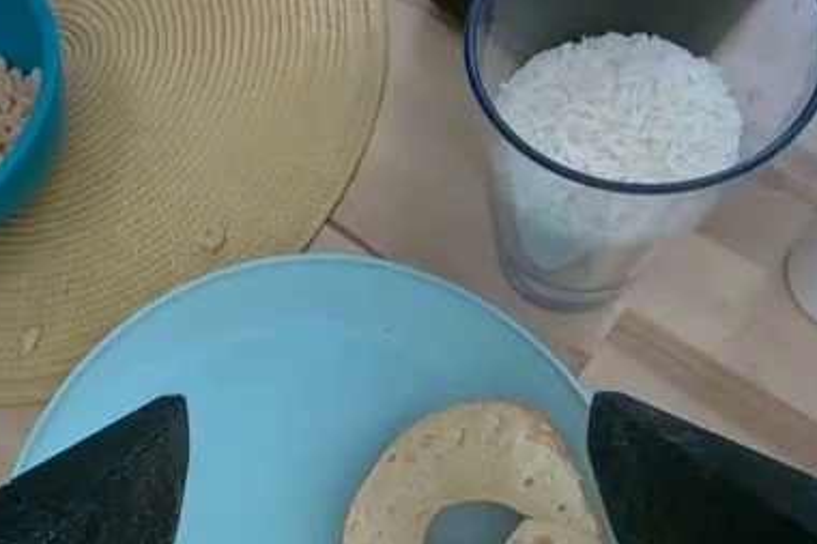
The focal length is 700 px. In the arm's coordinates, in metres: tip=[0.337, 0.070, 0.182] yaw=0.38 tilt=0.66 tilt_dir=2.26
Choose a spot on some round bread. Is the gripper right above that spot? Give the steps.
Round bread: at (474, 542)
Where the gripper would land: (470, 477)
Error right in the picture ≈ 0.000 m
Error up in the picture ≈ -0.025 m
Picture right, in the arm's axes = (cos(yaw), sin(yaw)) = (cos(0.38), sin(0.38)) = (0.929, 0.371)
Picture up, in the arm's axes = (-sin(yaw), cos(yaw)) = (-0.371, 0.929)
Move = error right · picture right + error up · picture up = 0.000 · (0.929, 0.371) + (-0.025) · (-0.371, 0.929) = (0.009, -0.023) m
New position = tip + move = (0.337, 0.070) + (0.009, -0.023) = (0.346, 0.047) m
Length of the move = √(0.009² + (-0.023)²) = 0.025 m
Lined up (within 0.02 m)? 0.025 ≥ 0.02, so no
